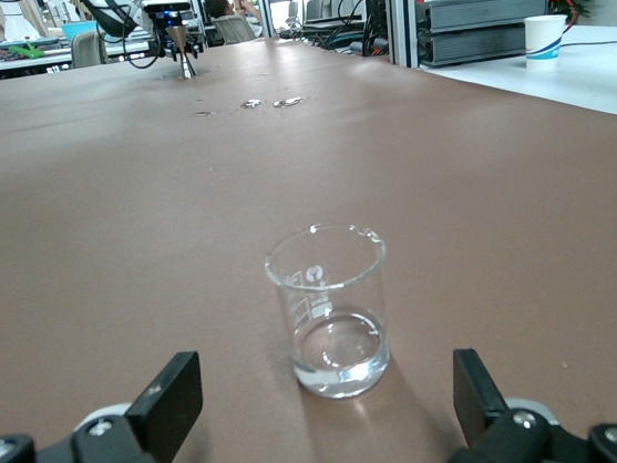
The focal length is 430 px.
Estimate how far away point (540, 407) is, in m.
0.16
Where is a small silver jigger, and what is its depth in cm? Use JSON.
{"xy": [178, 31], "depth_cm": 100.8}
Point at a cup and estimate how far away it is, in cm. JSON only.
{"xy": [326, 268], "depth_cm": 20.8}
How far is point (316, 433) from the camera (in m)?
0.17
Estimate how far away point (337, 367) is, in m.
0.18
